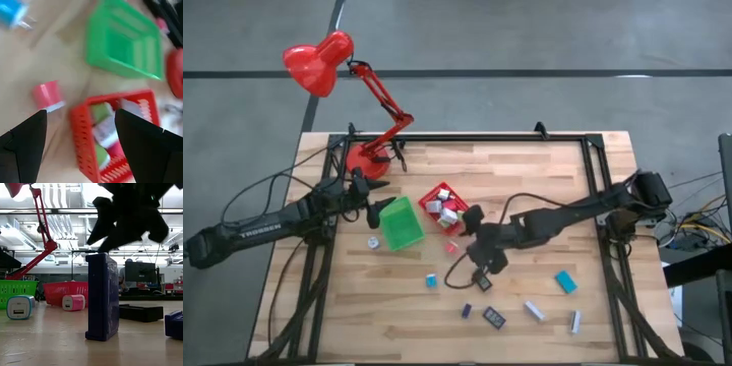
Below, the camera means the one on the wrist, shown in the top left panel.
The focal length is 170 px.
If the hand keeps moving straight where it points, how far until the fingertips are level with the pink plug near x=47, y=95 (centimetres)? 8.9 centimeters
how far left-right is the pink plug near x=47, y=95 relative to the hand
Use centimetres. left: 3.8 centimeters
